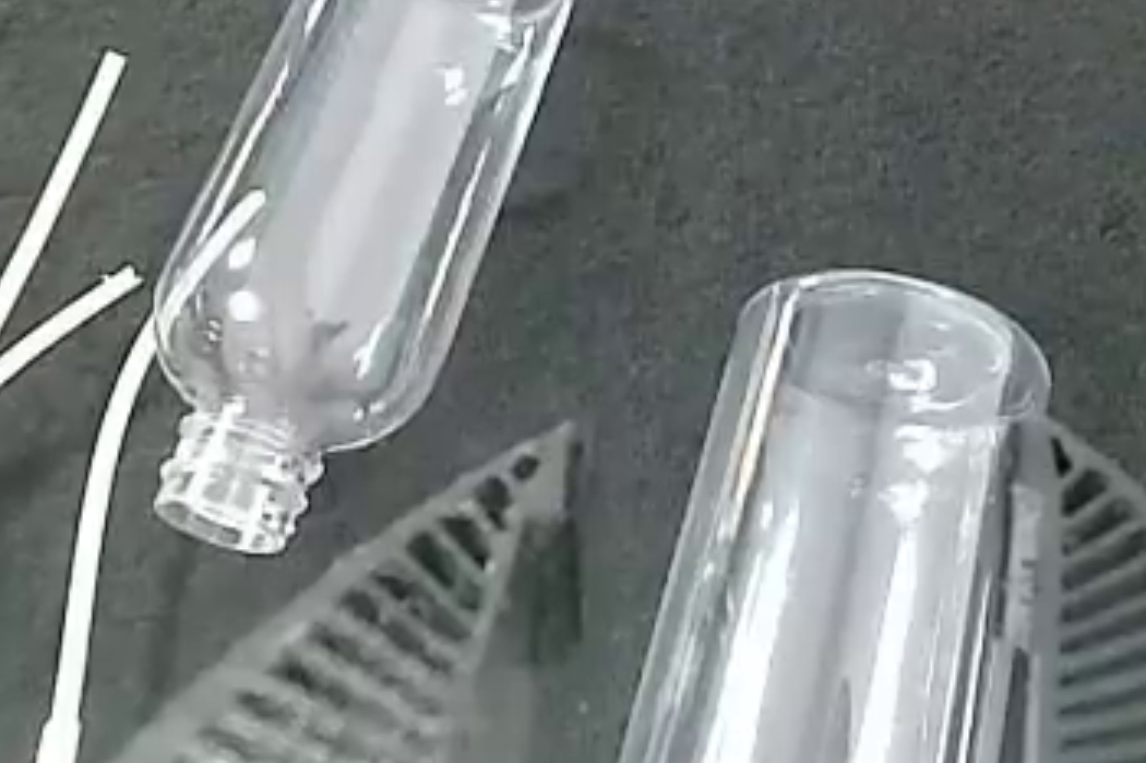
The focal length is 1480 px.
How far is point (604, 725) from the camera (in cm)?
18.8
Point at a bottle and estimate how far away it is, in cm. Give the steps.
Position in the image: (388, 112)
Edges: (228, 144), (476, 262)
Apparent size = sqrt((476 - 228)**2 + (262 - 144)**2) = 275 px
Physical size ~ 4.0 cm
Depth = focal length * physical size / apparent size = 1480 * 4.0 / 275 = 21.5 cm
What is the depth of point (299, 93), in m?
0.217
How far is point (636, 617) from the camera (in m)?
0.196
